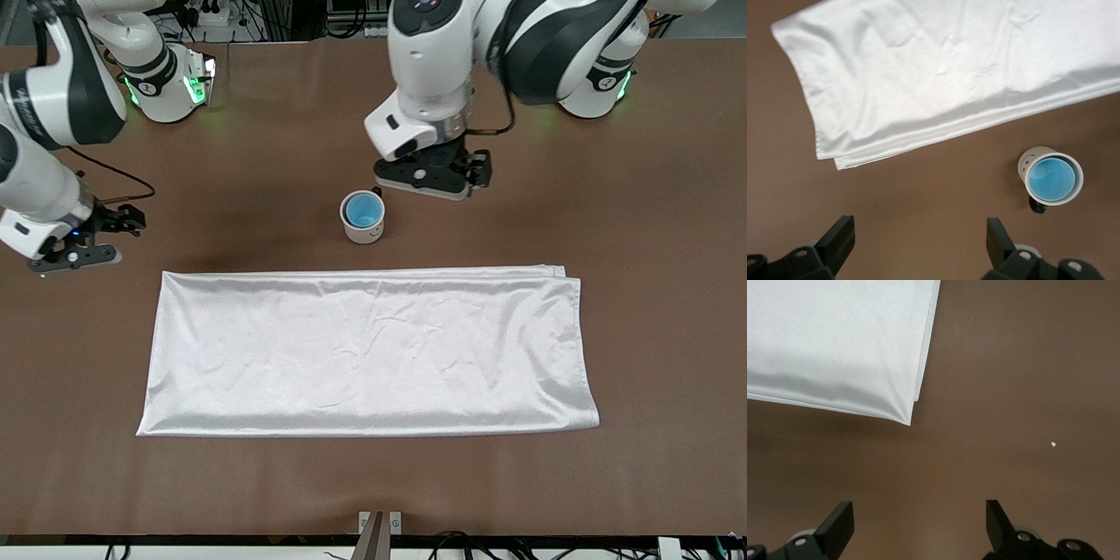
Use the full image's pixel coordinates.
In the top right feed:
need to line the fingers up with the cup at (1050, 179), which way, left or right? right
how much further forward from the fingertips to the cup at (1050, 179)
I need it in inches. roughly 10.8 in
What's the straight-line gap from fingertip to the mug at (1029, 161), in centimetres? roughly 30.3 cm
